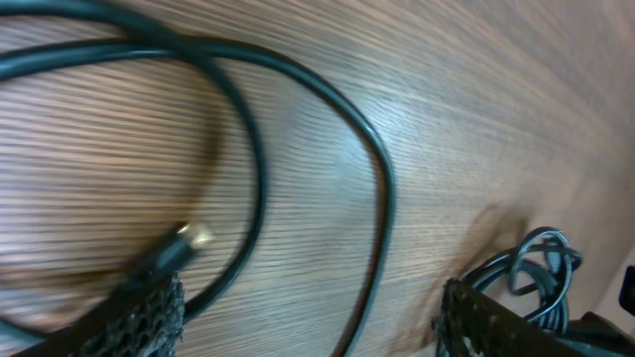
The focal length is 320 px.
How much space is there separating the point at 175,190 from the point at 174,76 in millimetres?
36

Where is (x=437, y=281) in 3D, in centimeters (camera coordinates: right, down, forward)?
(8.6, 7.4, 23.4)

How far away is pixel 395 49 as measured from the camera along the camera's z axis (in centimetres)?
13.4

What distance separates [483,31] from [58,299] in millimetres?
207

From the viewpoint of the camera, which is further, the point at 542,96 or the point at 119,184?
the point at 542,96

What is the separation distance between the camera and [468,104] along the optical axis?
0.578 ft

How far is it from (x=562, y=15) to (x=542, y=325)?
231 mm

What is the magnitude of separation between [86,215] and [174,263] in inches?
1.27

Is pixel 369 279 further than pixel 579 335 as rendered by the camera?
No

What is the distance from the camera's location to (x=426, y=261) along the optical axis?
214mm

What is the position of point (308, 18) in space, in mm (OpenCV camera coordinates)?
(-4, -54, 108)

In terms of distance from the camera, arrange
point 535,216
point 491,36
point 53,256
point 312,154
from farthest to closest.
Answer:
point 535,216, point 491,36, point 312,154, point 53,256

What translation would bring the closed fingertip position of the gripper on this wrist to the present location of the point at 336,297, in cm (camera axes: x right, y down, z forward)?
(1.1, 3.0, 7.9)

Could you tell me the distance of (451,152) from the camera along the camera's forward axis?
0.184m

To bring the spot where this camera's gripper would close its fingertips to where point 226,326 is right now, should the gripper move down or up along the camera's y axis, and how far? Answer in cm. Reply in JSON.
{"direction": "down", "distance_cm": 3.0}

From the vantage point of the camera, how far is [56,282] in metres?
0.095

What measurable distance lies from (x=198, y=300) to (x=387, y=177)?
10.0 centimetres

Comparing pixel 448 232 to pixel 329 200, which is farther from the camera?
pixel 448 232

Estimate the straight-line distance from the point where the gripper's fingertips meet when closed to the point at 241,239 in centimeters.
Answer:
4.4

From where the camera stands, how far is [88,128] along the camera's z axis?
0.282 ft

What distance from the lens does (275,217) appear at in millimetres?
131

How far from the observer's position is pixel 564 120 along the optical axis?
0.841 ft

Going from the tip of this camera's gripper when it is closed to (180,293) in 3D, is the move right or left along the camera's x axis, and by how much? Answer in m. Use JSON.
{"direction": "left", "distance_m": 0.040}

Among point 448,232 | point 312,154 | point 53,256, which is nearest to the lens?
point 53,256

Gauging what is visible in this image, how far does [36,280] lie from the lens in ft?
0.302

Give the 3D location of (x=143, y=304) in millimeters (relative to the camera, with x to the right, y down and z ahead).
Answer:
(-41, 30, 75)

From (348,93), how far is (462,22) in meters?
0.071
